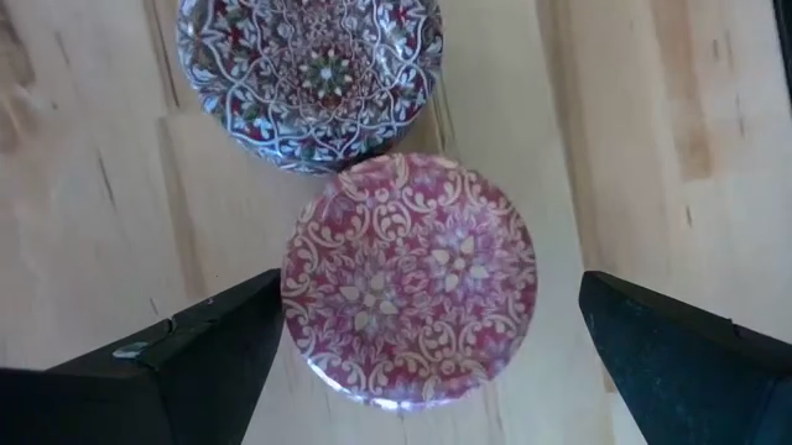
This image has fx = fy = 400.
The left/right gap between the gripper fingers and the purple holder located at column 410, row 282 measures 0.3 inches to the left.
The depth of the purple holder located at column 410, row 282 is 3.7 inches.
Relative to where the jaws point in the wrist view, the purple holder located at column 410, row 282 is 0.4 inches up.
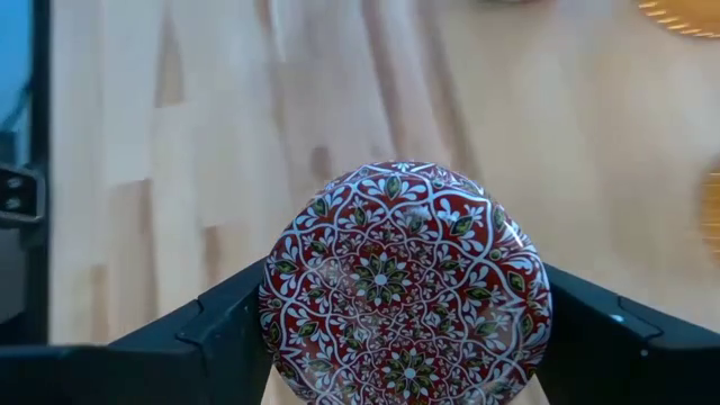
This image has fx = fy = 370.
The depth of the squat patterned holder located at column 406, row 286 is 3.0 inches.
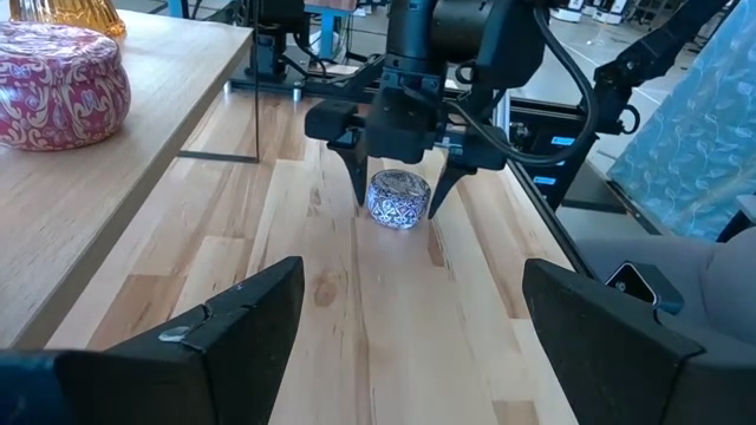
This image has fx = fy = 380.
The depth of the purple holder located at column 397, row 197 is 14.5 inches.
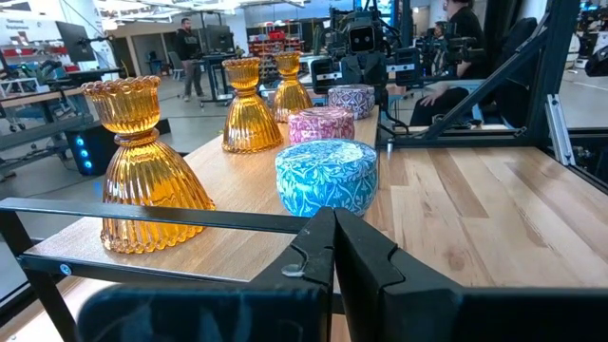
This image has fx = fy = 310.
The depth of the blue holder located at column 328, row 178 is 6.2 inches.
